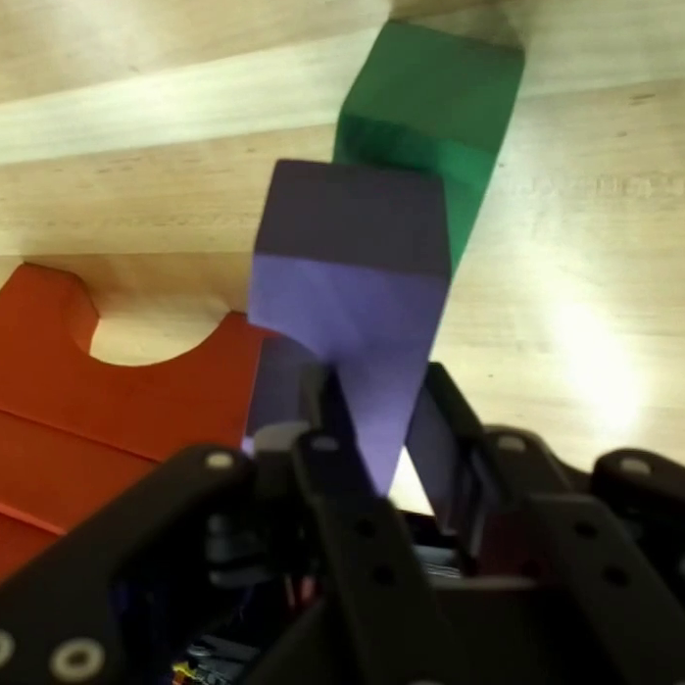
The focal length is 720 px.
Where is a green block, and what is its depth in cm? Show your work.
Pixel: (434, 87)
Endpoints: (341, 109), (496, 162)
Size in the image = sqrt((496 - 341)**2 + (162 - 109)**2) = 164 px
Real size ~ 3.5 cm
Depth = focal length * real size / size in the image = 720 * 3.5 / 164 = 15.4 cm
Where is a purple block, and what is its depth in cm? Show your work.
Pixel: (350, 263)
Endpoints: (248, 295), (433, 341)
Size in the image = sqrt((433 - 248)**2 + (341 - 295)**2) = 191 px
Real size ~ 3.8 cm
Depth = focal length * real size / size in the image = 720 * 3.8 / 191 = 14.3 cm
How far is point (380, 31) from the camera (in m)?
0.174
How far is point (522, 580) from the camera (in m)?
0.097
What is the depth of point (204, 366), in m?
0.293
